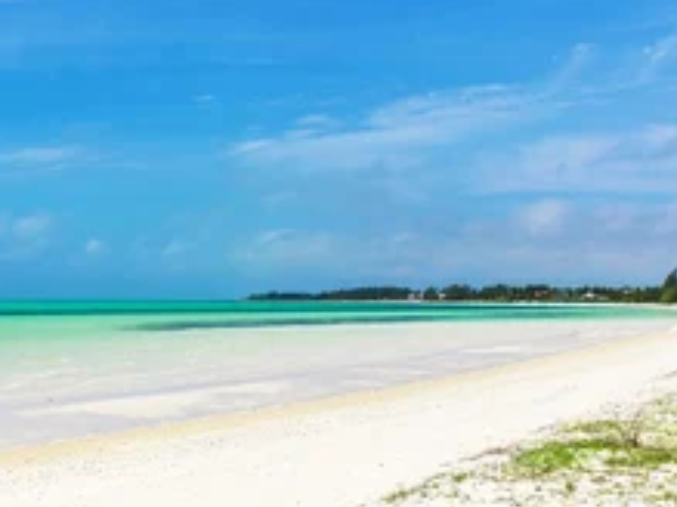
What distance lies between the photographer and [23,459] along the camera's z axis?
14969 mm

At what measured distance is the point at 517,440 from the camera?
15.9 m

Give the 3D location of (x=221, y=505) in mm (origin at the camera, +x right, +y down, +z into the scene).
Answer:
(-1328, 2799, 11250)

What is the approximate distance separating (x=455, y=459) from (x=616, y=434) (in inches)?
115

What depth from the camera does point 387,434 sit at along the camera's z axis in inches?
696

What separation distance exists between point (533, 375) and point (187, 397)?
1148 centimetres

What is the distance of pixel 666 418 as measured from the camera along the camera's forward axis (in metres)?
17.9

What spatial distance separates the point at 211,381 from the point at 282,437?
12.2m

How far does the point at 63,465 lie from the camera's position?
46.8 ft

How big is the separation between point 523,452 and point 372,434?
4106 mm

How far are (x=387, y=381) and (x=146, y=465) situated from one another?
16.3 meters

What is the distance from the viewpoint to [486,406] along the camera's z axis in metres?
22.5

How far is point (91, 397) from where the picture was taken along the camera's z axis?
2456 centimetres

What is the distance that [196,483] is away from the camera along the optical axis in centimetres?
1270

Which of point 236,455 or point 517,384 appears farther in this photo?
point 517,384

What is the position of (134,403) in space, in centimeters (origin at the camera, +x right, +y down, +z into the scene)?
(-481, 353, 2345)

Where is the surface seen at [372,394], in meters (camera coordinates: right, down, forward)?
(0.75, 3.53, 26.05)

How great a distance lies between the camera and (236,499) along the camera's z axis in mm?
11637

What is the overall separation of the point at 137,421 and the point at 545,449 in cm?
909
